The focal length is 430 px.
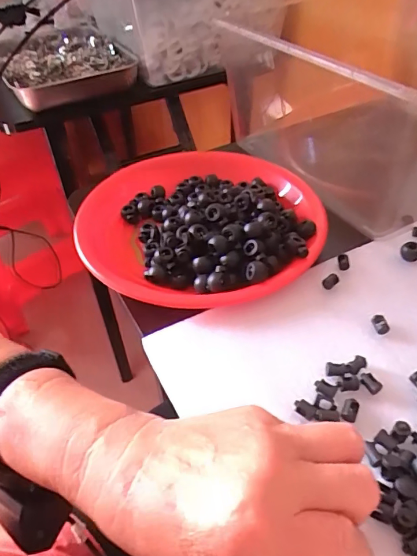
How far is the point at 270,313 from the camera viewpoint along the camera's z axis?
33.4 cm

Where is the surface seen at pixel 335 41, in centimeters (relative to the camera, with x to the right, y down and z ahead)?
(23.3, -43.6, 80.1)

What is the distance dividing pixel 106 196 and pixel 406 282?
292mm

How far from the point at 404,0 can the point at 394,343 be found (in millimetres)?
524

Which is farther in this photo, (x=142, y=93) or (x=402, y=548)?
(x=142, y=93)

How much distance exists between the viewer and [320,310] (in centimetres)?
34.1

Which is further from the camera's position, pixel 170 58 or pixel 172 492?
pixel 170 58

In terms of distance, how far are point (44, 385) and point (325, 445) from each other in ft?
0.507

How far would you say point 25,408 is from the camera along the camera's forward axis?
23.3 centimetres

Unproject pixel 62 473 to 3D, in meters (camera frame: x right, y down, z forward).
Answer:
(-0.071, 0.095, 0.209)

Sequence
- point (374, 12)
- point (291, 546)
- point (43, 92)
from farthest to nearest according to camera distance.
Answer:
point (374, 12) > point (43, 92) > point (291, 546)

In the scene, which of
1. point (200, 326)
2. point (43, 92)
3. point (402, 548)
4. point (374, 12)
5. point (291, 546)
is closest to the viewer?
point (291, 546)

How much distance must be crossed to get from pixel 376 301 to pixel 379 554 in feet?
0.596

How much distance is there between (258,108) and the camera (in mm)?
856

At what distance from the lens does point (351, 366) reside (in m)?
0.298

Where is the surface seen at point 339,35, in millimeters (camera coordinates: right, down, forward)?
(237, -441, 791)

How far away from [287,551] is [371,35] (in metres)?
0.885

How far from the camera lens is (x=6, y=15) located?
0.875m

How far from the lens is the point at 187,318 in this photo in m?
0.336

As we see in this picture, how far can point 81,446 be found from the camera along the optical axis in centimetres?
21.2

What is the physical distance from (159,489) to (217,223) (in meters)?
0.232

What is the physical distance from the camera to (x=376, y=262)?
0.389 m

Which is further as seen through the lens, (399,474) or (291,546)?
(399,474)
